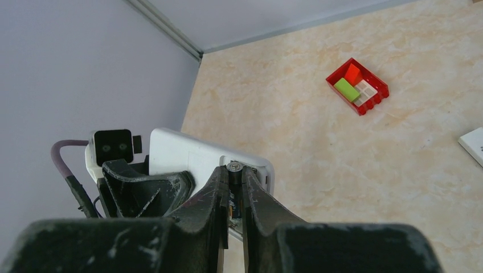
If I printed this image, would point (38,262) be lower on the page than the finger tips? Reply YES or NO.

YES

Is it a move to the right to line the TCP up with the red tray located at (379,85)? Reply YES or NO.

YES

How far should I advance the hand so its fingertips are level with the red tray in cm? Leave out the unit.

28.2

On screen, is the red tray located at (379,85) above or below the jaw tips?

above

